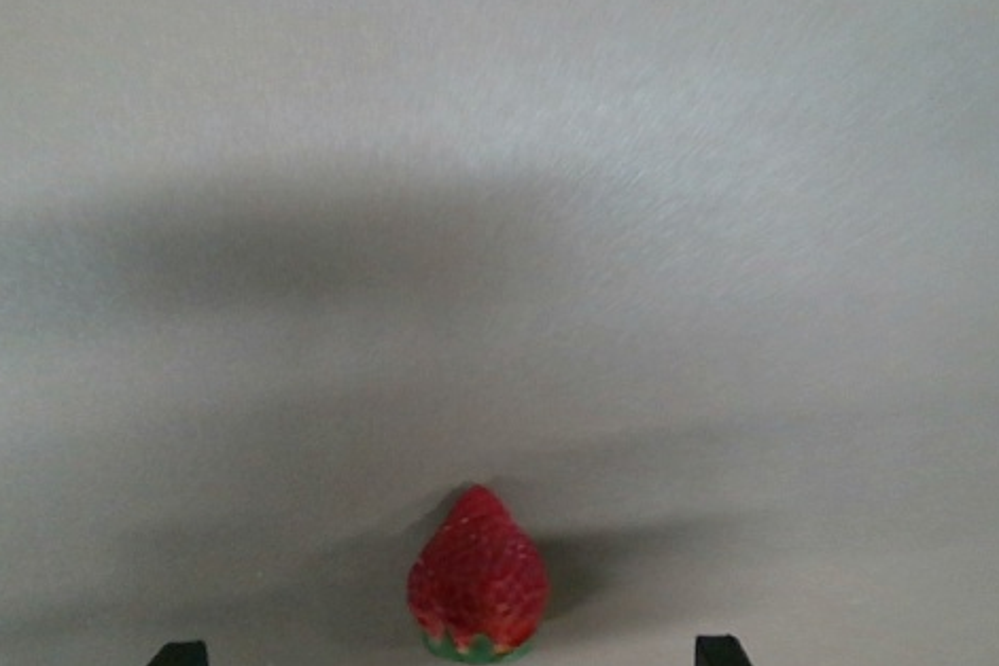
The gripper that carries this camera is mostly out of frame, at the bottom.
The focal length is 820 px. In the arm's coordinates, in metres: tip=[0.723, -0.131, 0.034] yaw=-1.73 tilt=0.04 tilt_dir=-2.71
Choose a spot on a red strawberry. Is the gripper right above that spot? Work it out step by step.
Red strawberry: pixel (476, 580)
Where the gripper would land: (456, 615)
Error right in the picture ≈ 0.005 m
Error up in the picture ≈ 0.007 m
Picture right, in the arm's axes = (cos(yaw), sin(yaw)) = (cos(-1.73), sin(-1.73)) = (-0.159, -0.987)
Picture up, in the arm's axes = (-sin(yaw), cos(yaw)) = (0.987, -0.159)
Move = error right × picture right + error up × picture up = 0.005 × (-0.159, -0.987) + 0.007 × (0.987, -0.159) = (0.006, -0.006) m
Goal = tip + move = (0.723, -0.131) + (0.006, -0.006) = (0.729, -0.137) m
Length of the move = √(0.006² + (-0.006)²) = 0.008 m
Lined up (within 0.02 m)? 0.008 < 0.02, so yes
